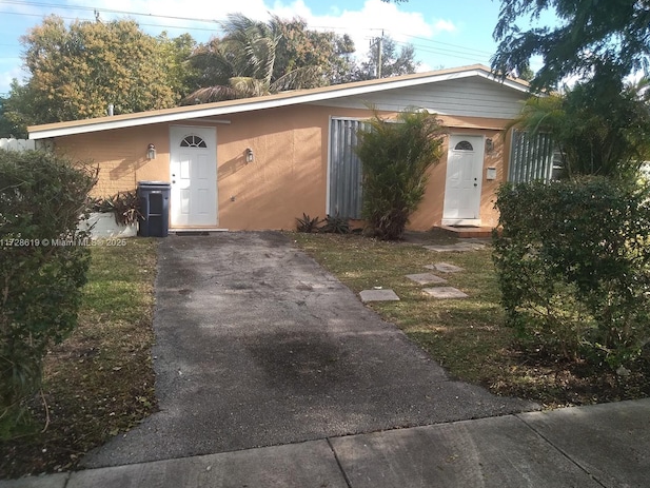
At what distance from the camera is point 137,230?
9.63 metres

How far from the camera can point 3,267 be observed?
2386 mm

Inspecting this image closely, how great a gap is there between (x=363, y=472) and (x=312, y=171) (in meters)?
8.95

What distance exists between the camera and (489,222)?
1236cm

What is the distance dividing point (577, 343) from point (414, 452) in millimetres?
1920

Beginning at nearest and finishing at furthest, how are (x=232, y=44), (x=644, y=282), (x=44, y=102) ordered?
(x=644, y=282), (x=232, y=44), (x=44, y=102)

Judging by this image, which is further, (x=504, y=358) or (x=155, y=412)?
(x=504, y=358)

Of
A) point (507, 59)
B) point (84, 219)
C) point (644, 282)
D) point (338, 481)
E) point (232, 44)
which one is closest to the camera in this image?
point (338, 481)

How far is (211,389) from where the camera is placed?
11.3 feet

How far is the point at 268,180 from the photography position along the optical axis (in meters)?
10.8

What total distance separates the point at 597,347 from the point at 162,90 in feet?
86.2

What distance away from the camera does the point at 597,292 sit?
3.50 metres

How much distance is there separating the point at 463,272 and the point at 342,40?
83.3 feet

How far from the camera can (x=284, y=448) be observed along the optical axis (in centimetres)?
274

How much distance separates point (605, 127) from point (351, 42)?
23.0m

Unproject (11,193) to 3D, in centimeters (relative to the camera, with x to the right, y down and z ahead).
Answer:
(-157, -25, 241)

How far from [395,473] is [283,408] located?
933 millimetres

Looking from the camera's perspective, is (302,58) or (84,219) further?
(302,58)

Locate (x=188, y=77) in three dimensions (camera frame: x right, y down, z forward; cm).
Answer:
(-773, -940, 2721)

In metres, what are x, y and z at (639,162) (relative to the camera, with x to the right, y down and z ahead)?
(6.85, -1.76, 10.40)

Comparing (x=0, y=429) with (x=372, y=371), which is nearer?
(x=0, y=429)

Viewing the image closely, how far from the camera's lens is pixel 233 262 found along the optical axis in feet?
25.3

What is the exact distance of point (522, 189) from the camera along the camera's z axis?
381 cm
